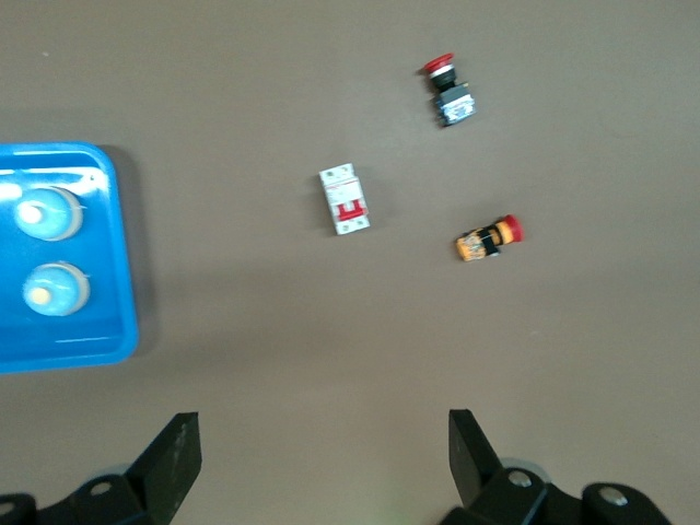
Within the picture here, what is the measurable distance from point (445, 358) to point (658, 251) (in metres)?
0.336

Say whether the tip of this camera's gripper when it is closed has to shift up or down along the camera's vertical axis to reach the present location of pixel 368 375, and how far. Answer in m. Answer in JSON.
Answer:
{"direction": "down", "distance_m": 0.092}

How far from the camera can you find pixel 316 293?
55.2 centimetres

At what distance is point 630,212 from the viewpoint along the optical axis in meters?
0.575

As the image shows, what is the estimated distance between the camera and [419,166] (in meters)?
0.538

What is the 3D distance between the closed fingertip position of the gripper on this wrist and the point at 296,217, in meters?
0.393

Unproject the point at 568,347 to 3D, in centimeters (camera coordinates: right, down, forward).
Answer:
(30.7, 11.8, 59.9)

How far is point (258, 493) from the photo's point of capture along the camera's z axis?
0.591 m

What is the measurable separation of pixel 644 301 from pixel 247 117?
59.7 cm

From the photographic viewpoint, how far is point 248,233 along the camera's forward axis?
53.1 centimetres

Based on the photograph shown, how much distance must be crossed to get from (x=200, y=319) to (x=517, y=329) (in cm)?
42.8

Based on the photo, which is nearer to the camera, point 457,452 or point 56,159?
point 457,452

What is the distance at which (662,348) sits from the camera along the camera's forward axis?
61.3 cm

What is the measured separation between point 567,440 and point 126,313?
0.635 metres

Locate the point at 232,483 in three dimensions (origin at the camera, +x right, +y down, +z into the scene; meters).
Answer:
(-0.167, 0.306, 0.585)

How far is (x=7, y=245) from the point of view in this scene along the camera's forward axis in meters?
0.506

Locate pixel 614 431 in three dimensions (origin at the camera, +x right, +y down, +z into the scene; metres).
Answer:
(0.393, 0.251, 0.629)

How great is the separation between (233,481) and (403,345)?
0.303 m

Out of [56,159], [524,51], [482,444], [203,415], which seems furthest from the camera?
[203,415]

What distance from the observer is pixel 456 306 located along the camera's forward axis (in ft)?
1.881

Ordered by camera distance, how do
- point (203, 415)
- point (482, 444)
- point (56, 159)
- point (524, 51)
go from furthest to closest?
point (203, 415) → point (524, 51) → point (56, 159) → point (482, 444)

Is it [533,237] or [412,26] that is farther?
[533,237]

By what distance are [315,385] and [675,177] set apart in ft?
1.859

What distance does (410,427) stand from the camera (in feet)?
1.956

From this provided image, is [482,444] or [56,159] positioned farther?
[56,159]

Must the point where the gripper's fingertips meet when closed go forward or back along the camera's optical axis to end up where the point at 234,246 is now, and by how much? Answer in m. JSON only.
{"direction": "forward", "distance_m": 0.369}

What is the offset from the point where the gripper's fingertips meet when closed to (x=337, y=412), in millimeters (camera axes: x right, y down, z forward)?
(-10, 145, 418)
